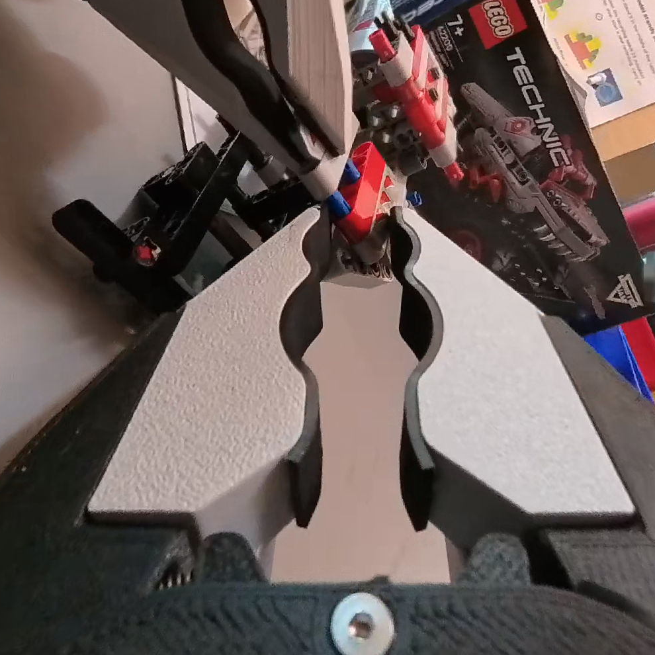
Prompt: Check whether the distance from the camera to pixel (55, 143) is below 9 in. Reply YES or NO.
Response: YES

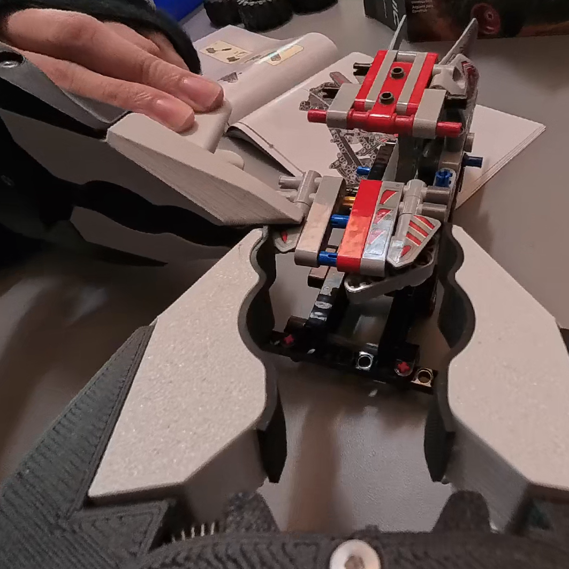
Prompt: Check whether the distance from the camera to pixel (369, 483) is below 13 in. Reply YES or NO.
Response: YES

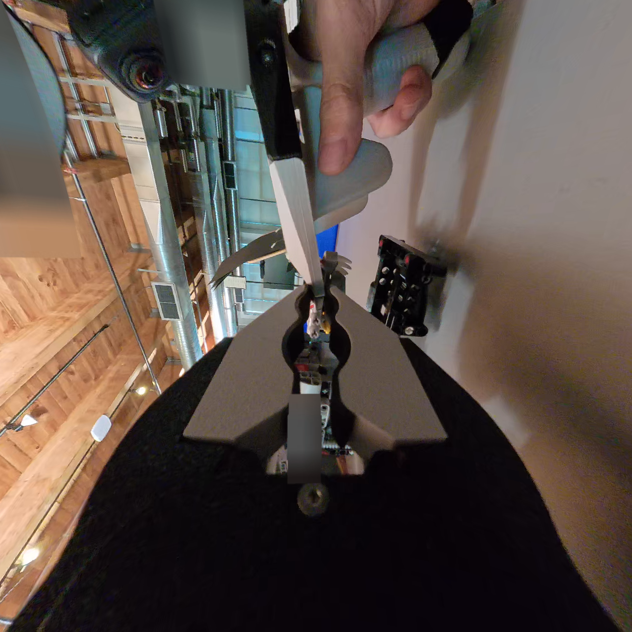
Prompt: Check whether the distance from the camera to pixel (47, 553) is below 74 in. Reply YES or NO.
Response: NO

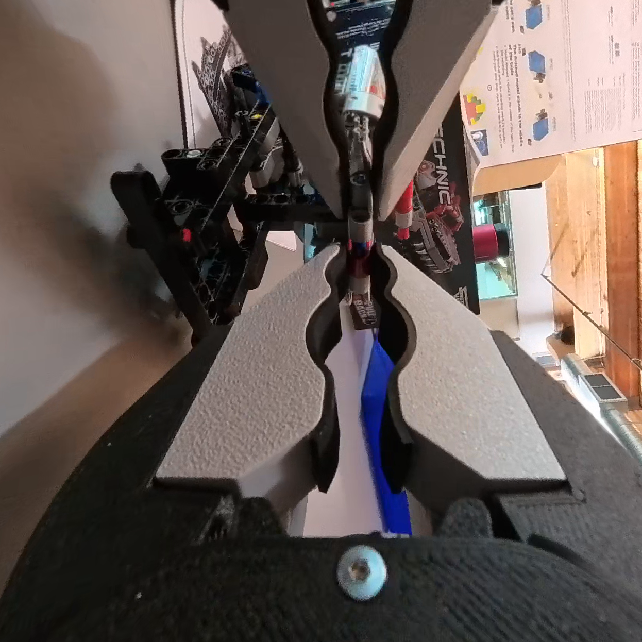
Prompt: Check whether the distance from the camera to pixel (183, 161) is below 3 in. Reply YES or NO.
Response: NO

